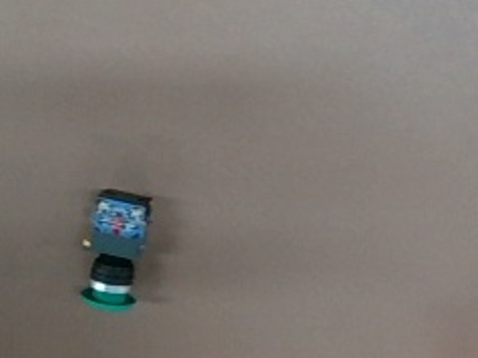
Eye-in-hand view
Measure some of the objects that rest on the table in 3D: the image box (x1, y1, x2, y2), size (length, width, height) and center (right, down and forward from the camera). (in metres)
- small blue electronic component: [80, 189, 153, 312]; [0.081, 0.038, 0.029]; [-0.083, 0.047, 0.542] m

